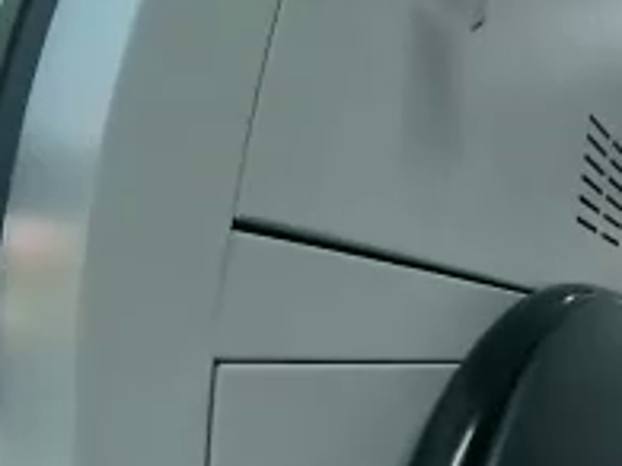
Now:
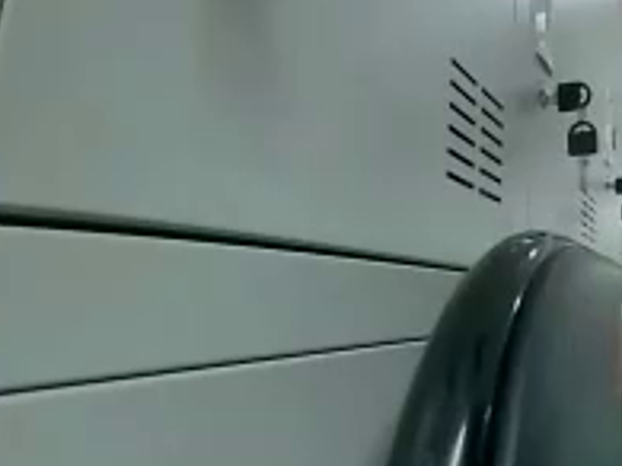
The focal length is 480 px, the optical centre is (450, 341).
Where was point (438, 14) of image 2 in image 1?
[582, 73]
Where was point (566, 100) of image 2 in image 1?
out of view
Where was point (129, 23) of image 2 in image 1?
[354, 81]
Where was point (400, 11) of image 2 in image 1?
[552, 72]
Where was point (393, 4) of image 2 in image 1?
[547, 66]
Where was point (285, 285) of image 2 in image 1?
[442, 304]
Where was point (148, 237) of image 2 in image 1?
[351, 255]
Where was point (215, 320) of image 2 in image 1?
[389, 326]
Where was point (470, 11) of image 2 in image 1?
[609, 69]
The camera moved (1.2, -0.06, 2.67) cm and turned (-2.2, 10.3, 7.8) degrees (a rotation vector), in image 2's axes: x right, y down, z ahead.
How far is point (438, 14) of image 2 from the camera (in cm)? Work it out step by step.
In image 1: (582, 73)
Lens distortion: too large to triangulate
Depth ≈ 18.7 cm
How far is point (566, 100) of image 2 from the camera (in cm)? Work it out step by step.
In image 1: out of view, so can't triangulate
Depth ≈ 31.9 cm
